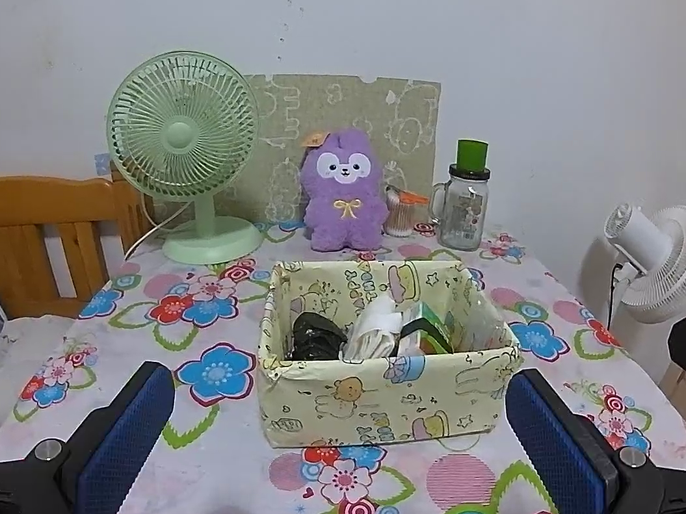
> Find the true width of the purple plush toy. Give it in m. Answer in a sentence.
It measures about 0.12m.
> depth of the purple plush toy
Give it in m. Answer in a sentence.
I'd estimate 0.64m.
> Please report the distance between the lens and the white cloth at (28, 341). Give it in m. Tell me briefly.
Depth: 0.50m.
